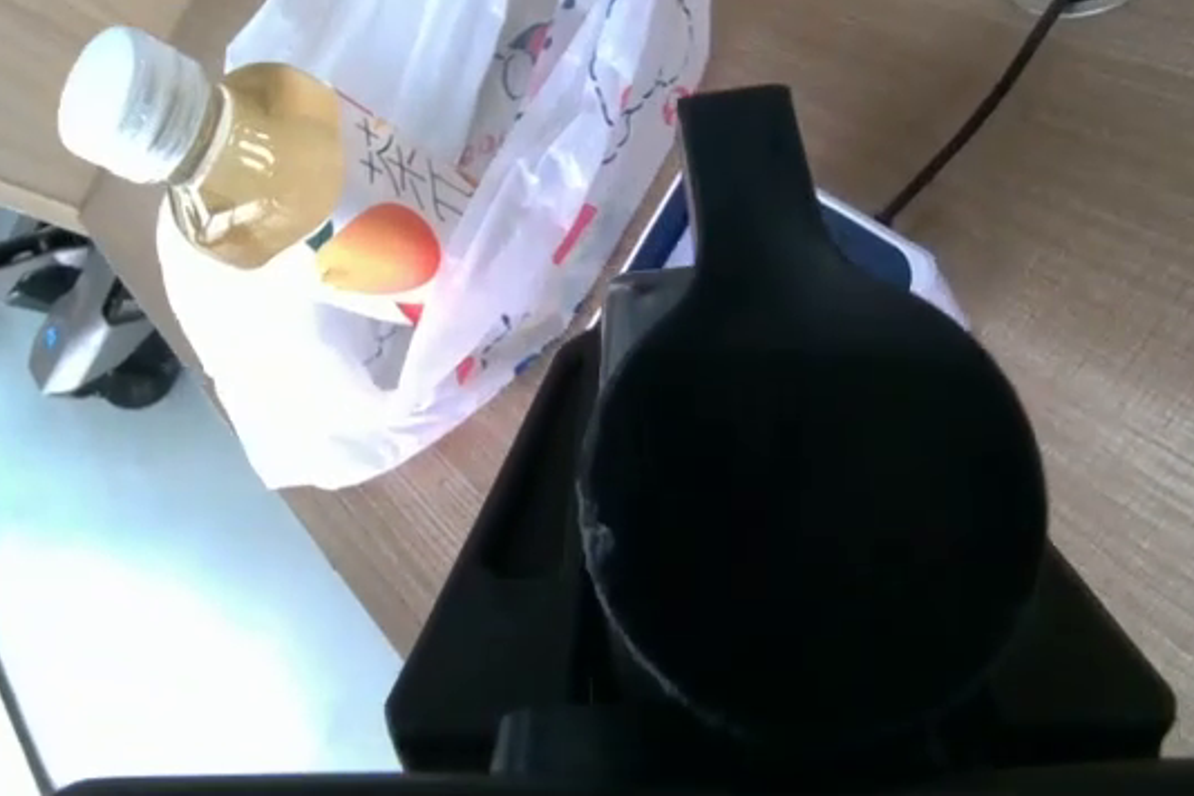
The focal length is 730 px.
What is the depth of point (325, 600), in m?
1.330
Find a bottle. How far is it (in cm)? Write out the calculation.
Location: (289, 171)
Opposite edges: (210, 255), (302, 71)
Size in pixels = sqrt((302 - 210)^2 + (255 - 71)^2) = 206 px
Physical size ≈ 6.8 cm
Distance from the camera = focal length * physical size / size in pixels = 730 * 6.8 / 206 = 24.1 cm
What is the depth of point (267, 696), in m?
1.332
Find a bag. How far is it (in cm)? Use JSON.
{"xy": [343, 385], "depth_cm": 29.8}
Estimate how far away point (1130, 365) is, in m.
0.223
